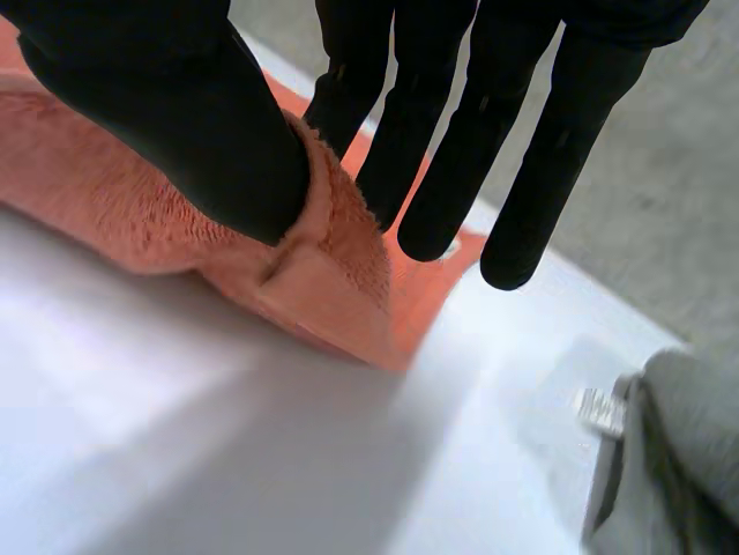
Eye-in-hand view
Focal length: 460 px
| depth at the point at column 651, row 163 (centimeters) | 50.6 |
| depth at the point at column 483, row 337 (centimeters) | 30.6 |
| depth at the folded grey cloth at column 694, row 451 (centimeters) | 20.5 |
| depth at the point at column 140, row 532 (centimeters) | 12.8 |
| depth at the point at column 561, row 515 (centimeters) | 21.0 |
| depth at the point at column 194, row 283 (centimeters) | 21.3 |
